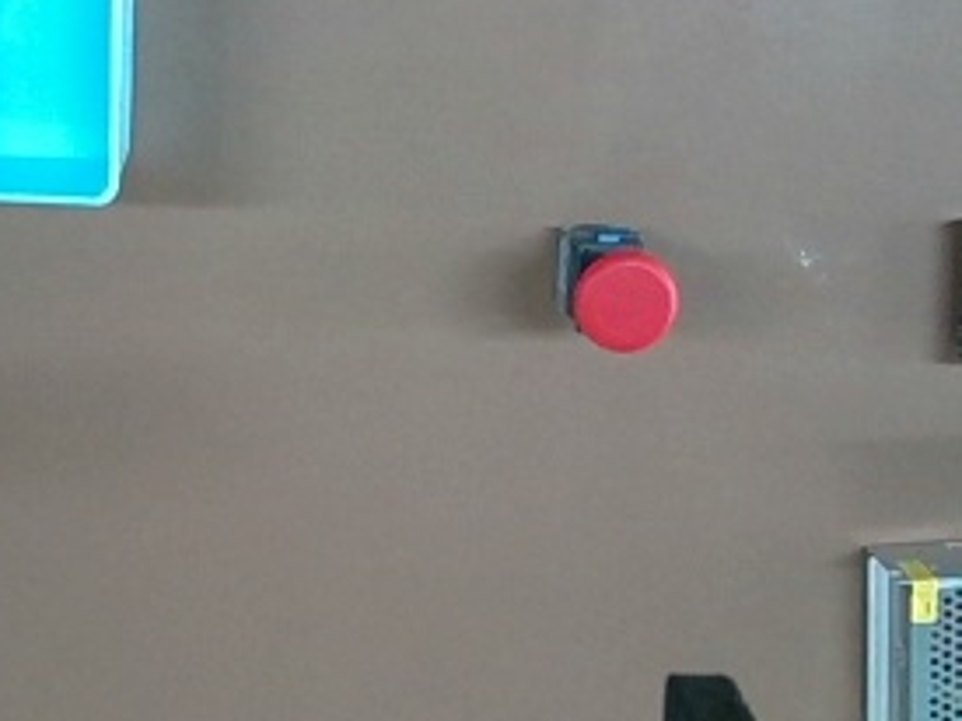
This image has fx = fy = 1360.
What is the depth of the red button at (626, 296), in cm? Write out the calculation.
True span: about 3.8 cm
Opposite edges: (626, 250), (626, 351)
Span in pixels = 351 - 250 = 101 px
Distance from the camera = focal length * true span / span in pixels = 1360 * 3.8 / 101 = 51.2 cm
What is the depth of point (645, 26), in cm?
56.7
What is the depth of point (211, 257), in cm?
57.8
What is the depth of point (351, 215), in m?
0.576
